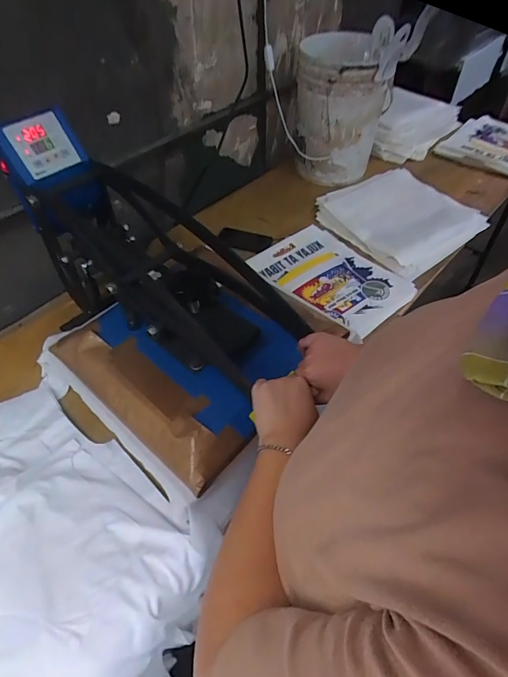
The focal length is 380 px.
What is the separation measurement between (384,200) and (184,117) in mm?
673

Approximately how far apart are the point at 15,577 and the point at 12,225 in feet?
2.37

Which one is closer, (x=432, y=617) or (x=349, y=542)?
(x=432, y=617)

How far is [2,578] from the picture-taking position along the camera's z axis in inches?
23.08

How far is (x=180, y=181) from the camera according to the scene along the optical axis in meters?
1.35

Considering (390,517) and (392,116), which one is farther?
(392,116)

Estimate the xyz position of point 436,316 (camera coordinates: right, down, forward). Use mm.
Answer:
(192, -23, 404)

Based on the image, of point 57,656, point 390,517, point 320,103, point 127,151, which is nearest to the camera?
point 390,517

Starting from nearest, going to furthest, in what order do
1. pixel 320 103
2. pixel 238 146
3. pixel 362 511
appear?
pixel 362 511 < pixel 320 103 < pixel 238 146

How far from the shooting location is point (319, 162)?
4.326ft

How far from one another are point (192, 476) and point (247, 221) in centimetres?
91.5

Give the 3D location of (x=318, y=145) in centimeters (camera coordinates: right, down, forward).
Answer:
(21.6, -64.5, 128.5)

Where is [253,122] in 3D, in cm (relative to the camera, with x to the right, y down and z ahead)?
(-0.3, -76.1, 135.1)

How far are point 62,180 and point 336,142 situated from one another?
0.90m

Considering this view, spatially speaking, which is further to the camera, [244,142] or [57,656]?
[244,142]

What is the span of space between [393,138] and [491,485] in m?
1.58

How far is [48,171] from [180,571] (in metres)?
0.72

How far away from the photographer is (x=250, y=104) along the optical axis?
4.190 ft

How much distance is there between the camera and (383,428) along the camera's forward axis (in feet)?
0.84

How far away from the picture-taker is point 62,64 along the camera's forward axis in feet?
2.62

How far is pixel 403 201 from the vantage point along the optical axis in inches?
48.67

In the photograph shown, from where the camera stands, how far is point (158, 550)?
620 mm

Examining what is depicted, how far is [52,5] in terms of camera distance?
612mm
